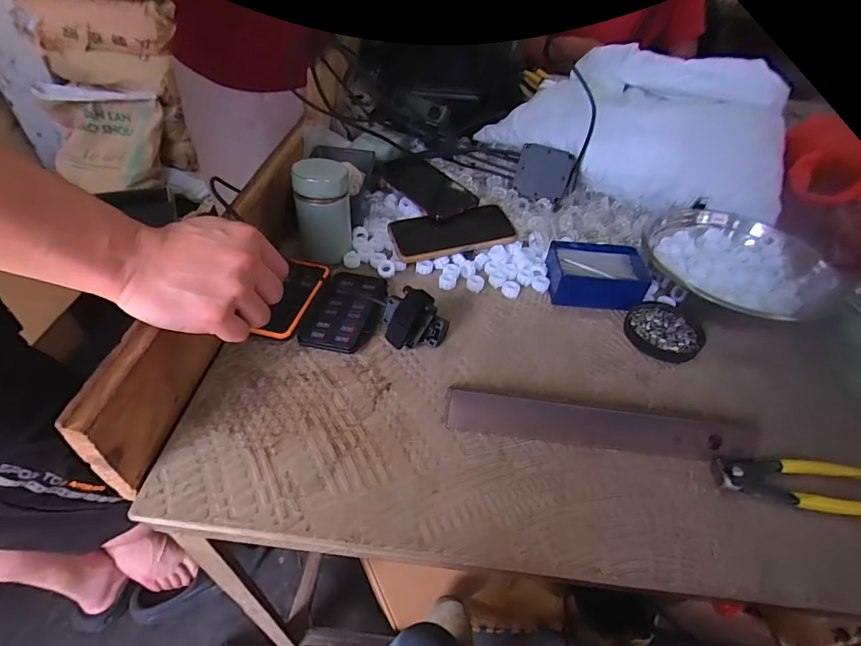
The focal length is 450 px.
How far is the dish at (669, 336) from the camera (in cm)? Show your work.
Opposite edges: (623, 332), (704, 332)
True size ≈ 9.6 cm
Apparent size = 704 - 623 = 81 px
Distance = focal length × true size / apparent size = 450 × 9.6 / 81 = 53.3 cm
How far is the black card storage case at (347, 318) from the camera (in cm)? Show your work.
Opposite edges: (351, 272), (333, 351)
True size ≈ 9.3 cm
Apparent size = √((351 - 333)² + (351 - 272)²) = 81 px
Distance = focal length × true size / apparent size = 450 × 9.3 / 81 = 51.7 cm
